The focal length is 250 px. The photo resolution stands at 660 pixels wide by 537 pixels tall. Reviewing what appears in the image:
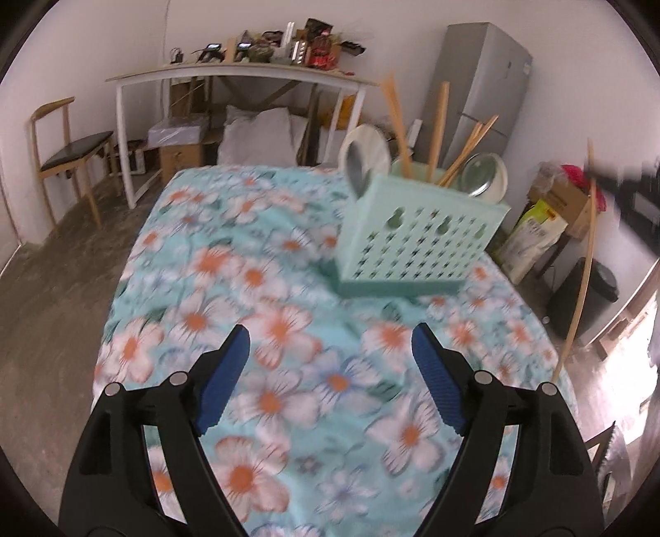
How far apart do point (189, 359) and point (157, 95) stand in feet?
7.86

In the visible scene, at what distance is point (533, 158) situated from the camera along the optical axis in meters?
1.48

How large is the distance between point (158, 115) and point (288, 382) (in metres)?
2.41

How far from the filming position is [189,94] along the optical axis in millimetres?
1246

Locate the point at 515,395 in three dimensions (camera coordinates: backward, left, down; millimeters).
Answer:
(-59, -62, 45)

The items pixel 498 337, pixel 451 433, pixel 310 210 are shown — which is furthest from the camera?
pixel 310 210

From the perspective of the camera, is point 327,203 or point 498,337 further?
point 327,203

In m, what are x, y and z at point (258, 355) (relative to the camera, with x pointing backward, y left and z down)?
(-0.195, 0.061, 0.077)

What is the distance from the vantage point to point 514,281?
1.26 m

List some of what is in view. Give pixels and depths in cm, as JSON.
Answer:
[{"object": "flowered counter", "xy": [255, 289], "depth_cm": 23.2}, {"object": "green utensil basket", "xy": [416, 243], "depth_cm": 25.0}]

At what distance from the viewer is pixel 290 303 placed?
237mm

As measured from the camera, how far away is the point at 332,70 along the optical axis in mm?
1117

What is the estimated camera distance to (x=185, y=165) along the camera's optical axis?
1.10m

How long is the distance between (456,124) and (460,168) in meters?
1.85

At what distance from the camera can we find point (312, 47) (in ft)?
3.43

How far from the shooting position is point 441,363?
0.265 ft

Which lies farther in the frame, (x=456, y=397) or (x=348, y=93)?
(x=348, y=93)

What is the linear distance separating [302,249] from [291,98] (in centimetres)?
194.2
